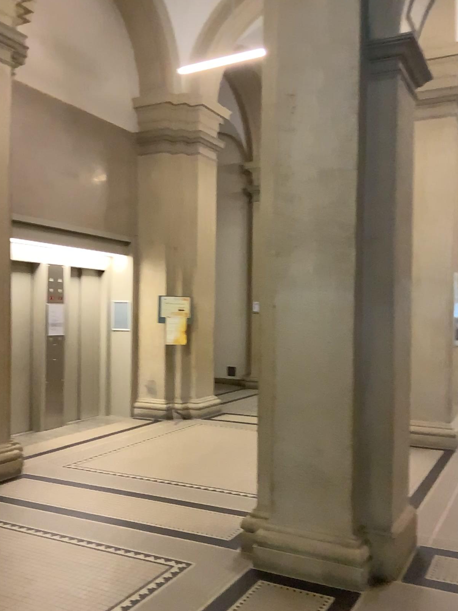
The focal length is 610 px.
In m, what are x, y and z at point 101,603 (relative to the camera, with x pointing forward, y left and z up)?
(3.21, 0.68, -1.59)

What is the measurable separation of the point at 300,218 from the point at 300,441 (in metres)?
1.36

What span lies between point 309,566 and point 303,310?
59.6 inches

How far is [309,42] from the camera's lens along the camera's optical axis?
3.70 metres

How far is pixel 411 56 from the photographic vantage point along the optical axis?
12.0 ft

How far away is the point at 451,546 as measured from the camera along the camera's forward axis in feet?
13.4

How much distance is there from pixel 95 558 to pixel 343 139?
299 centimetres

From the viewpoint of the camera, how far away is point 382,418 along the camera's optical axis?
3.63 meters

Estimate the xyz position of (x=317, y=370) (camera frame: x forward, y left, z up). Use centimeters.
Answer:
(363, -53, -39)

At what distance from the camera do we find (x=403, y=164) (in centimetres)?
368

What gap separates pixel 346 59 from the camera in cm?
358

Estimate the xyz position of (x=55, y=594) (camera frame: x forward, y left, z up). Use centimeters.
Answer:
(330, 95, -158)

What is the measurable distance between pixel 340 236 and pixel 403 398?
1.05m

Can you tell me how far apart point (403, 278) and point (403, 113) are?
1008 millimetres

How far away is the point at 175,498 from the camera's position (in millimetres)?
4927

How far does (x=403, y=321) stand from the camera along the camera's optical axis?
3.64 m

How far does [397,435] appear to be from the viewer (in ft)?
12.0

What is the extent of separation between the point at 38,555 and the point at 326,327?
7.62ft
